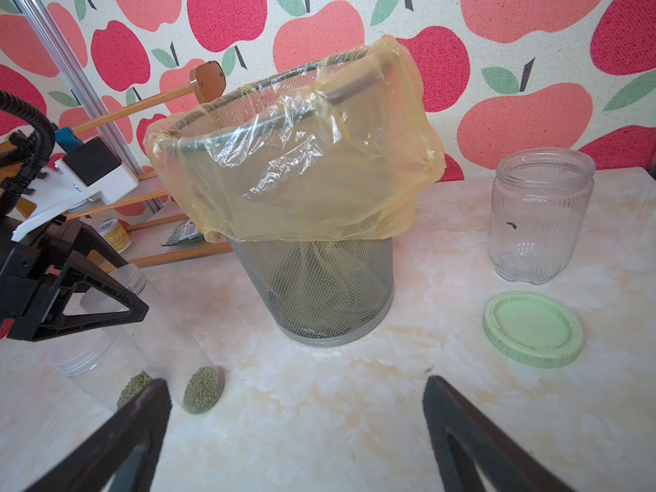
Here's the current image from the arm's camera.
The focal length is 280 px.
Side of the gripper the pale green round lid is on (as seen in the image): right
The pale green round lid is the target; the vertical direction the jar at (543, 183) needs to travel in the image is down.
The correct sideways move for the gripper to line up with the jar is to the right.
